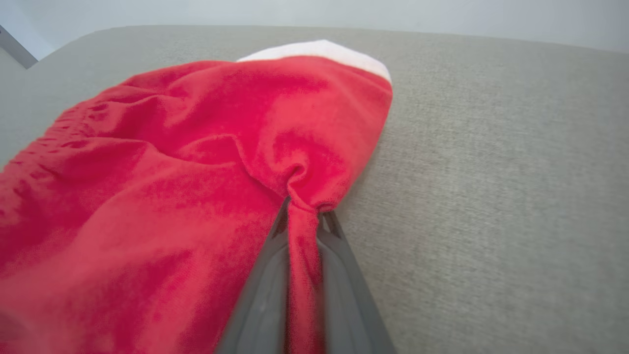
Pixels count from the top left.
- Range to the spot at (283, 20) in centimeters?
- ~40.2 cm
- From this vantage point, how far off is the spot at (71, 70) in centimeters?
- ~30.7 cm
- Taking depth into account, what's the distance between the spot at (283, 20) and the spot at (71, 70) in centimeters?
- ~31.9 cm
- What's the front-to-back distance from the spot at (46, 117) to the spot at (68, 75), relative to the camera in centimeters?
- ~6.6 cm
